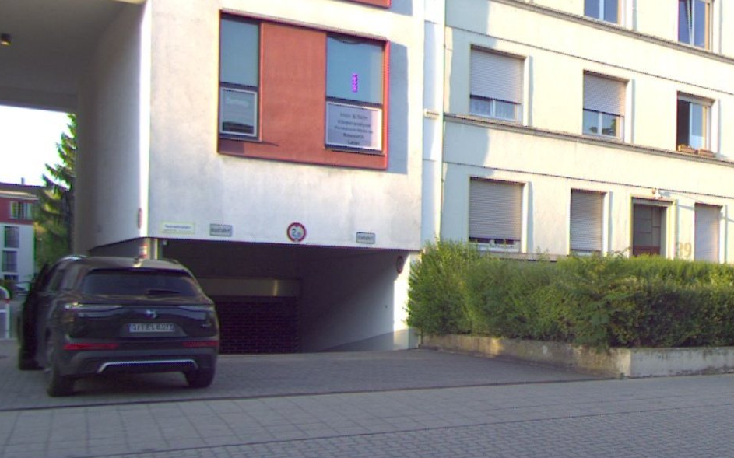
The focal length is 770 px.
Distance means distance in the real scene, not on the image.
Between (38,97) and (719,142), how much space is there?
20.9 meters

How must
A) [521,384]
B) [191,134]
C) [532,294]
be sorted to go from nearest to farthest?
[521,384] → [532,294] → [191,134]

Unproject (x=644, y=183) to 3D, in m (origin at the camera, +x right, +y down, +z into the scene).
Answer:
(7.69, -1.27, 20.57)

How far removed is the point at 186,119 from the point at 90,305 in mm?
7648

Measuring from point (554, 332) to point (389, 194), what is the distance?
18.6 ft

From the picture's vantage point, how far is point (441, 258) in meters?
17.0

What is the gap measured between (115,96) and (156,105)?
7.35 ft

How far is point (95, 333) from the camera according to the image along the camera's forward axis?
9.34 m

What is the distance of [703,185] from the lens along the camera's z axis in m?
21.5

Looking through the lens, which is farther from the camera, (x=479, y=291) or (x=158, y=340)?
(x=479, y=291)

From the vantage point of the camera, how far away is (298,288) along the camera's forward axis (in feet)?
80.8

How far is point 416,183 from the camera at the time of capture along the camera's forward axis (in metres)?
17.9

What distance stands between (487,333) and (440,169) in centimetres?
460

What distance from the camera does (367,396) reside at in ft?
30.6

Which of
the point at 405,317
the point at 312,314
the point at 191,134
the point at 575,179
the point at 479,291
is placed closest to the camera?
the point at 479,291

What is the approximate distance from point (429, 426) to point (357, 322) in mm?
12515

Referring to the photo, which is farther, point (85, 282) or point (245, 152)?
point (245, 152)

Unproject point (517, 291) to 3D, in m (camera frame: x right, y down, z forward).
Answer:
(2.80, 1.11, 14.05)

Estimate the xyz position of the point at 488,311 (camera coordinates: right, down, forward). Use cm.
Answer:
(237, 154, 1485)

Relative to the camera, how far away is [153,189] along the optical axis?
1621 centimetres

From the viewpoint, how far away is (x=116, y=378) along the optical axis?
435 inches

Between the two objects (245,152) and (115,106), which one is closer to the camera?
(245,152)

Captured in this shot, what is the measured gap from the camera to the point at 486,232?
1882 centimetres
